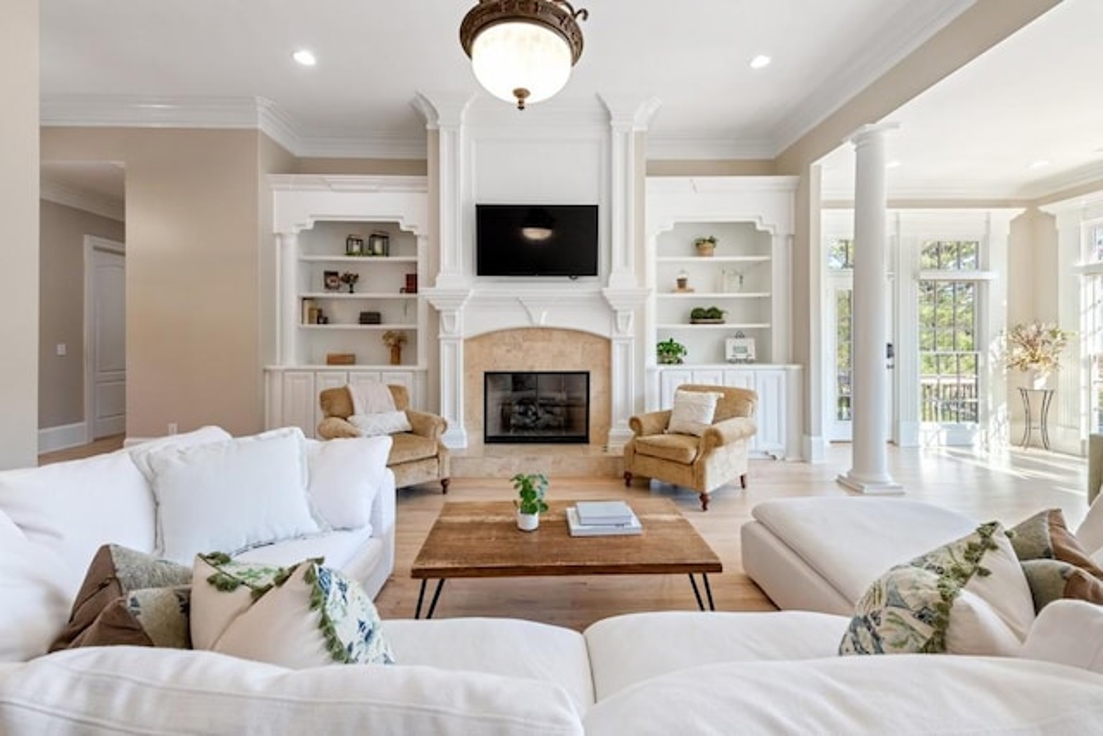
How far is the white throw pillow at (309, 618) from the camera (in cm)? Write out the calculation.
Opposite edges: (211, 646), (392, 654)
Real size ≈ 27.9 cm
Size in the image = √((392 - 211)² + (654 - 646)²) = 181 px
Focal length ≈ 550 px
Depth = focal length · real size / size in the image = 550 · 27.9 / 181 = 84.8 cm
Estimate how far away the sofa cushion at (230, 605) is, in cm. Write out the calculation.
Opposite edges: (208, 555), (208, 650)
Real size ≈ 15.3 cm
Size in the image = 650 - 555 = 95 px
Depth = focal length · real size / size in the image = 550 · 15.3 / 95 = 88.6 cm
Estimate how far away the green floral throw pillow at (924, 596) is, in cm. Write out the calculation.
Opposite edges: (851, 617), (1035, 617)
Real size ≈ 32.2 cm
Size in the image = 1035 - 851 = 184 px
Depth = focal length · real size / size in the image = 550 · 32.2 / 184 = 96.2 cm
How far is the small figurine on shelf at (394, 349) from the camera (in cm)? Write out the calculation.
Opposite edges: (394, 330), (394, 365)
Real size ≈ 36.6 cm
Size in the image = 365 - 330 = 35 px
Depth = focal length · real size / size in the image = 550 · 36.6 / 35 = 575.1 cm
